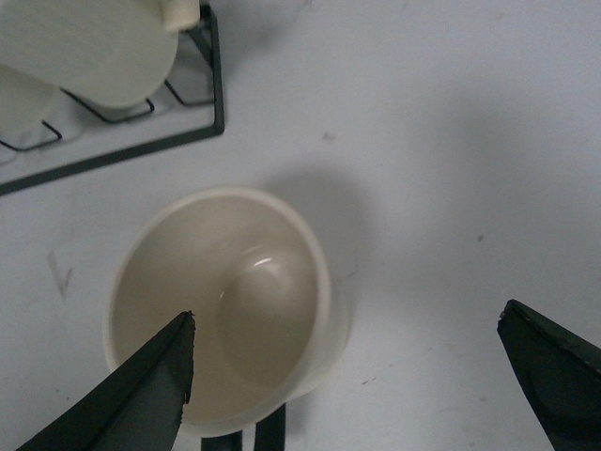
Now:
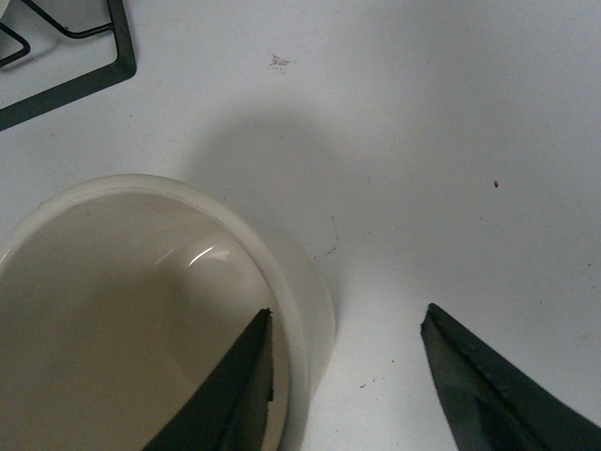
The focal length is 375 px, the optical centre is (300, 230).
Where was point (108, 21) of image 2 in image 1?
[211, 96]
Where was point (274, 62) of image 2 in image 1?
[325, 137]
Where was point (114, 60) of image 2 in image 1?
[211, 123]
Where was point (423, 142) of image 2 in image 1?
[428, 203]
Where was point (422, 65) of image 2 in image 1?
[432, 150]
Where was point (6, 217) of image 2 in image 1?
[107, 224]
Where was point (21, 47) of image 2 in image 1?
[147, 108]
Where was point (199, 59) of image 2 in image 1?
[271, 129]
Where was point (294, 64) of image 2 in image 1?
[339, 139]
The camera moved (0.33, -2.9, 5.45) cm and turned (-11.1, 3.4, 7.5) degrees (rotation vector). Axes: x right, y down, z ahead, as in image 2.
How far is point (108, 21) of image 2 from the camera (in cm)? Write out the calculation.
Match in image 1: (211, 96)
Lens distortion: small
With the camera's turn undone = (211, 96) rotated by (11.1, -3.4, -7.5) degrees = (154, 20)
Parallax in x = 154 - 108 = 46 px
Pixels from centre = 154 - 300 = -146 px
Depth = (focal length × move right - pixels from centre × move ahead) / parallax = (375 × 0.33 - (-146) × 5.45) / 46 = (123.75 - (-795.7)) / 46 = 919.45 / 46 = 20.0 cm
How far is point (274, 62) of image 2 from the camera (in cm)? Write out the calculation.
Match in image 1: (325, 137)
Lens distortion: small
With the camera's turn undone = (325, 137) rotated by (11.1, -3.4, -7.5) degrees = (285, 54)
Parallax in x = 285 - 274 = 11 px
Pixels from centre = 285 - 300 = -15 px
Depth = (focal length × move right - pixels from centre × move ahead) / parallax = (375 × 0.33 - (-15) × 5.45) / 11 = (123.75 - (-81.75)) / 11 = 205.5 / 11 = 18.7 cm
